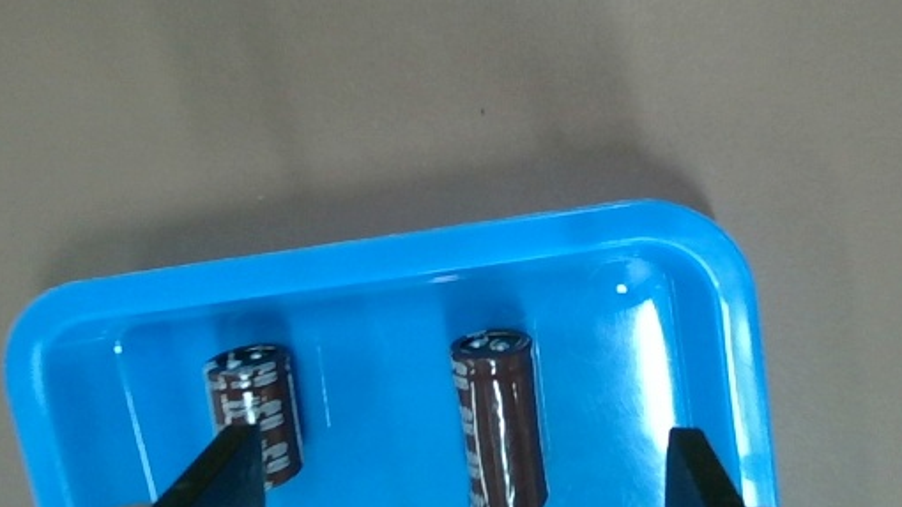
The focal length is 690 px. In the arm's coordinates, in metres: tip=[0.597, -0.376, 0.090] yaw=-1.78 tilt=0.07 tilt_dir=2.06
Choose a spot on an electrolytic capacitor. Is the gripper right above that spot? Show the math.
Electrolytic capacitor: at (499, 423)
Spot straight below the gripper: (488, 364)
Offset right in the image ~ 0.004 m
Offset up in the image ~ -0.022 m
Image right, in the arm's axes = (cos(yaw), sin(yaw)) = (cos(-1.78), sin(-1.78)) = (-0.208, -0.978)
Image up, in the arm's axes = (-sin(yaw), cos(yaw)) = (0.978, -0.208)
Move = offset right * image right + offset up * image up = 0.004 * (-0.208, -0.978) + (-0.022) * (0.978, -0.208) = (-0.022, 0.001) m
Goal = tip + move = (0.597, -0.376) + (-0.022, 0.001) = (0.575, -0.375) m
Length of the move = sqrt((-0.022)**2 + 0.001**2) = 0.022 m
Lined up (within 0.02 m)? 0.022 >= 0.02, so no
